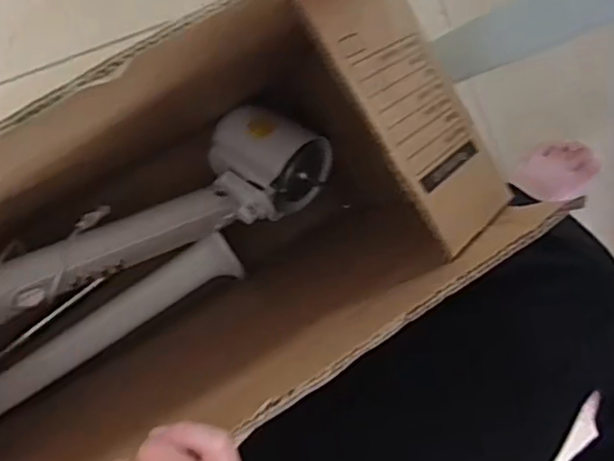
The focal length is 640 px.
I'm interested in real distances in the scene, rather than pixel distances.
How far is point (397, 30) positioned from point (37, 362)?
62.1cm

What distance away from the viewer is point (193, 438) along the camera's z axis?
35.3cm

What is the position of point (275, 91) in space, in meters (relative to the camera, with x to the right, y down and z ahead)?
(-0.042, -0.184, 0.852)

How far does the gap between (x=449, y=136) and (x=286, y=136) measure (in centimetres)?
35.9

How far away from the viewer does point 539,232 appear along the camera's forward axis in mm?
392

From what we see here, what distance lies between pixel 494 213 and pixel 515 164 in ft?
1.96

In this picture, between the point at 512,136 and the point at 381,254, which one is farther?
the point at 512,136

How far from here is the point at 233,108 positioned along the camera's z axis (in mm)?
847

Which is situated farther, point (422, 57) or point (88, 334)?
point (88, 334)

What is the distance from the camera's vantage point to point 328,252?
0.88 m

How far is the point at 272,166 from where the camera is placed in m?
0.80

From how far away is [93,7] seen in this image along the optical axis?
2.940 feet

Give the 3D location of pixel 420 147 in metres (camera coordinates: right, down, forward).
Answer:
(0.077, -0.056, 0.441)

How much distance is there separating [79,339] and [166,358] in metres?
0.17

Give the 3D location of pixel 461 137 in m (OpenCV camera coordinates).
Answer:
(0.114, -0.068, 0.479)

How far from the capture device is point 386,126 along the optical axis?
425mm

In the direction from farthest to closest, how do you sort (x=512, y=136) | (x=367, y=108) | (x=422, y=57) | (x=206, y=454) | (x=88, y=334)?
(x=512, y=136), (x=88, y=334), (x=422, y=57), (x=367, y=108), (x=206, y=454)

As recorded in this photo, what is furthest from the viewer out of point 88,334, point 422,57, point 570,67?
point 570,67

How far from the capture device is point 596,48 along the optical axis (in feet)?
2.91

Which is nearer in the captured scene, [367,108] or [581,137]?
[367,108]

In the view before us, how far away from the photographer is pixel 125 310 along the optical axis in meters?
0.83

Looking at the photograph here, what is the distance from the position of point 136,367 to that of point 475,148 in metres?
0.46

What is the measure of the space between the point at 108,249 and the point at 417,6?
1.901 feet
